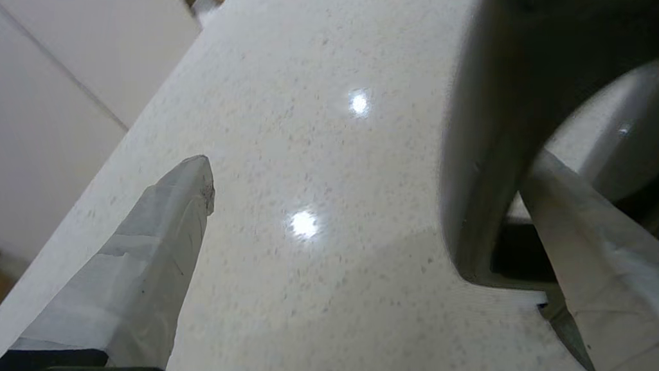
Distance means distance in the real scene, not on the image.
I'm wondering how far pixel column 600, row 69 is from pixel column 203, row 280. approx 283mm
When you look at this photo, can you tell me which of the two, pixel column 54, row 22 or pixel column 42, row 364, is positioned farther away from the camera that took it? My answer is pixel column 54, row 22.
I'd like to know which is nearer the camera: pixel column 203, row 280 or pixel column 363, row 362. The closer one is pixel column 363, row 362.
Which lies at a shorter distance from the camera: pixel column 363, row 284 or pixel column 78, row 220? It looks like pixel column 363, row 284 is nearer.
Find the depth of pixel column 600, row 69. It's 62mm away.
